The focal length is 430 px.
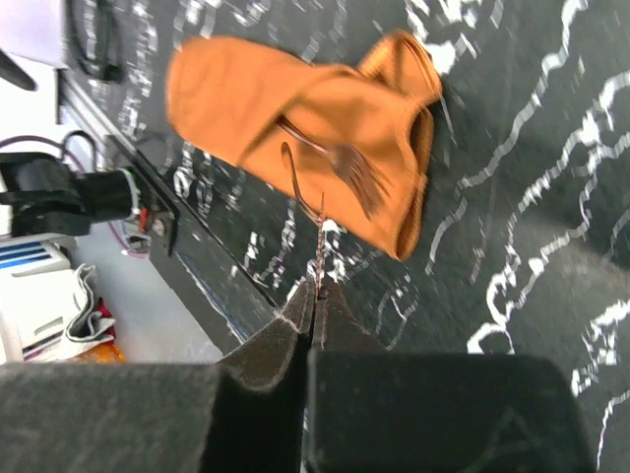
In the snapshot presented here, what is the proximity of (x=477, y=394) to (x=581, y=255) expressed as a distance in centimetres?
20.2

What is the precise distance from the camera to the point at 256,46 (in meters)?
0.32

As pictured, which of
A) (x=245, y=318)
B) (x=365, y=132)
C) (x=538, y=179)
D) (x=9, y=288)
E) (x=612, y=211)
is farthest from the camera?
(x=9, y=288)

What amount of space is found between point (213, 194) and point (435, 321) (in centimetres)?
26.1

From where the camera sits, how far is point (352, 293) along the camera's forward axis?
0.32m

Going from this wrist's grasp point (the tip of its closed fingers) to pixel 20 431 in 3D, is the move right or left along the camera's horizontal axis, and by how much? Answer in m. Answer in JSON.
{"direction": "left", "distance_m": 0.022}

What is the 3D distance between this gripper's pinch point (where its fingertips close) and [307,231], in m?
0.19

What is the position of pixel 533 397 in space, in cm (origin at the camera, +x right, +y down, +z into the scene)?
(1.6, 1.2, 3.0)

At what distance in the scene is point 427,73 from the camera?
0.23 m

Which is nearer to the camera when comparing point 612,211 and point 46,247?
point 612,211

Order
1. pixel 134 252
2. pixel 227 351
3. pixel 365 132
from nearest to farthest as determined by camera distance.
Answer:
pixel 365 132
pixel 227 351
pixel 134 252

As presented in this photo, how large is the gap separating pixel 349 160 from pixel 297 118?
0.177 feet

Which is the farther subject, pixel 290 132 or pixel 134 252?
pixel 134 252

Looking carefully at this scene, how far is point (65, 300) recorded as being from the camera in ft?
2.61

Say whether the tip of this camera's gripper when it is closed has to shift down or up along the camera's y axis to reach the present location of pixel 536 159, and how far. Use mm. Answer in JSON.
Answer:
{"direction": "up", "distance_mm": 57}

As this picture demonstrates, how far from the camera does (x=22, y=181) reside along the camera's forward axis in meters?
0.45

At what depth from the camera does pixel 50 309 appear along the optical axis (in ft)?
2.56

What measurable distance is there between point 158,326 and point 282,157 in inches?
15.47

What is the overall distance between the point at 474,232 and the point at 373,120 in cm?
8.5

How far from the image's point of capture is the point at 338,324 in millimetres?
100

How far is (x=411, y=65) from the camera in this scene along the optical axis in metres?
0.24

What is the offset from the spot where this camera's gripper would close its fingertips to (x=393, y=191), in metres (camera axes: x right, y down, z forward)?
(0.046, -0.046, 0.104)

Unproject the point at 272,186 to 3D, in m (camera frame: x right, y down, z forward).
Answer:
(-0.035, -0.041, 0.360)

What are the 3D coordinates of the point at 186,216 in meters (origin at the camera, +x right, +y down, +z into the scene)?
(-0.144, -0.023, 0.490)

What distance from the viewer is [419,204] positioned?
9.89 inches

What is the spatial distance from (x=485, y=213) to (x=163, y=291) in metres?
0.46

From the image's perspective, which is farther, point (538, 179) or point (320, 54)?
point (320, 54)
